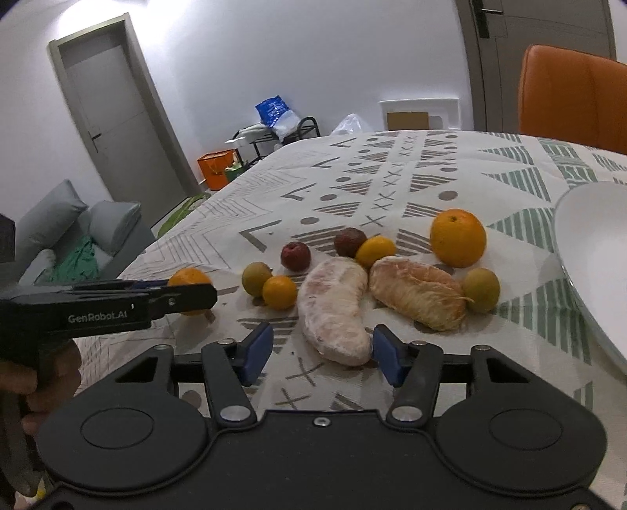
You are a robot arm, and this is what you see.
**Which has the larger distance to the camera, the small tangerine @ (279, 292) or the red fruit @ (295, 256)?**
the red fruit

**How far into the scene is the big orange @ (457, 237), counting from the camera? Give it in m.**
~0.178 m

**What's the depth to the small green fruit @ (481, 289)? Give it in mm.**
~153 mm

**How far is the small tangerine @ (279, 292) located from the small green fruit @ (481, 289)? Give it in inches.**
~5.2 in

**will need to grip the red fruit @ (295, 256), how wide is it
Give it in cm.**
~2.5 cm

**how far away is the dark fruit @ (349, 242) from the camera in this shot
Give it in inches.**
~8.7 in

